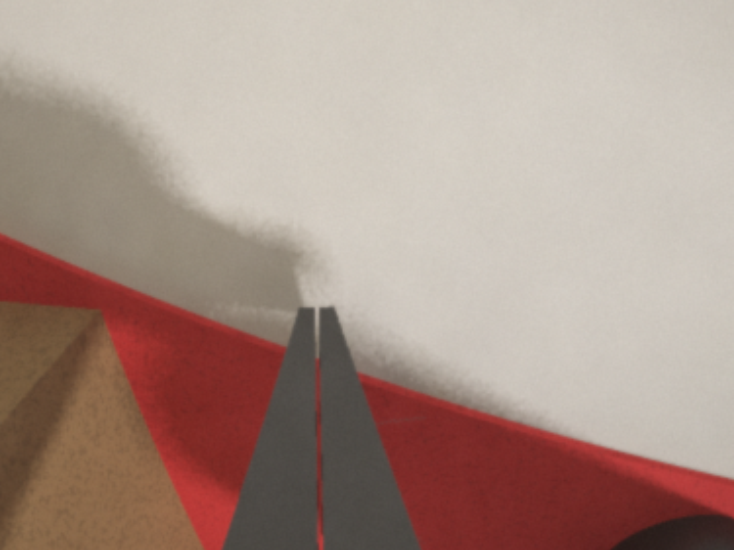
The camera is separated from point [413, 8] by 8.8 centimeters.
The estimated distance from point [688, 12] to point [24, 159] is 13.0 centimeters.
Measured in 3D, the distance from point [329, 89] to point [186, 421] is 9.2 centimeters.
Comparing how far point [329, 89] and point [186, 421] are from the camera, the nearer is point [329, 89].
